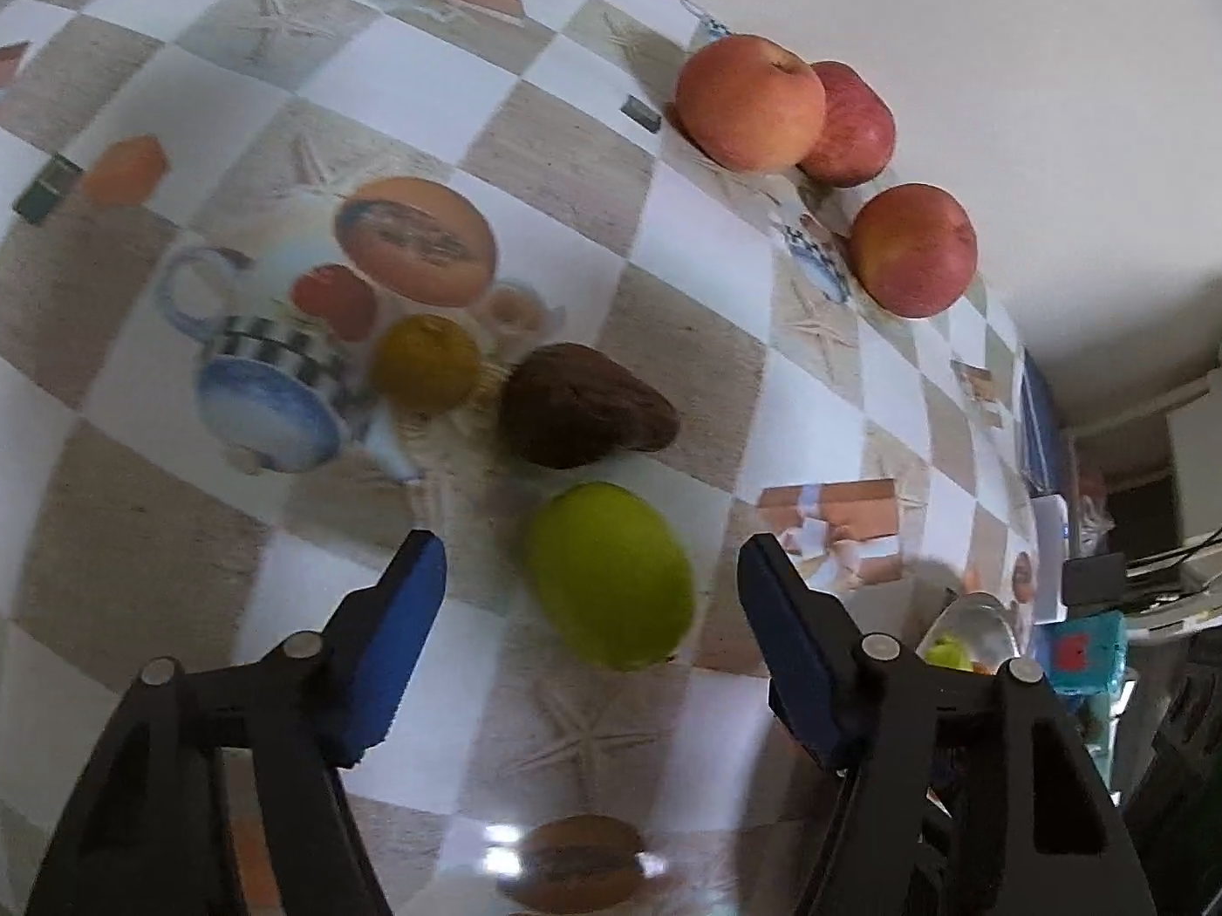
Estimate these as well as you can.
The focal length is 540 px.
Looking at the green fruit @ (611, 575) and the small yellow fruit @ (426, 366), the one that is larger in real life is the green fruit.
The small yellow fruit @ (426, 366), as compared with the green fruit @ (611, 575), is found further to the left in the image.
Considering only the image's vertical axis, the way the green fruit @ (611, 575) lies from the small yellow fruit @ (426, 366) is down.
